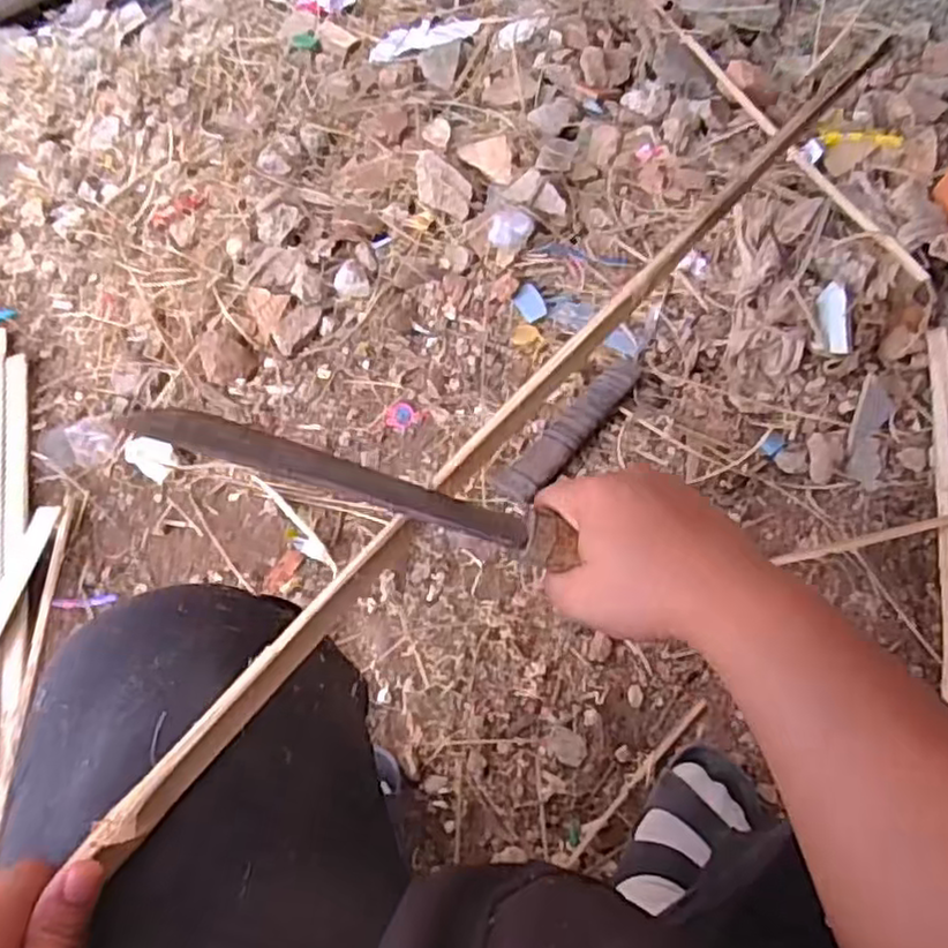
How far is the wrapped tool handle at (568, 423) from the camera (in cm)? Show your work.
Endpoints: (504, 497), (640, 364)
Physical size: about 23.1 cm
Size in pixels = sqrt((640 - 504)^2 + (497 - 364)^2) = 190 px
Focal length: about 770 px
Distance = focal length * physical size / size in pixels = 770 * 23.1 / 190 = 93.6 cm
